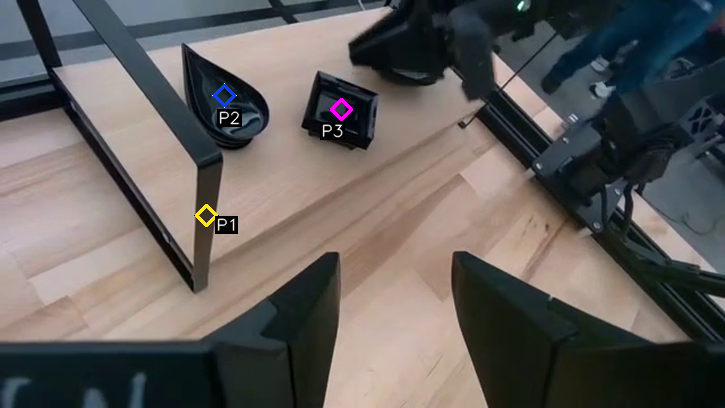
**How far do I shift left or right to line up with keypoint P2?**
left by 125 millimetres

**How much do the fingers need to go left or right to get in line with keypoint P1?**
left by 86 millimetres

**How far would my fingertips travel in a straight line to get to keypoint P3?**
263 millimetres

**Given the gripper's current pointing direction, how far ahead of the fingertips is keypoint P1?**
65 millimetres

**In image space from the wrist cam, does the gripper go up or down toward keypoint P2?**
up

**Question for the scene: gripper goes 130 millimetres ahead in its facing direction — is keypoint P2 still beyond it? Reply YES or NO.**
YES

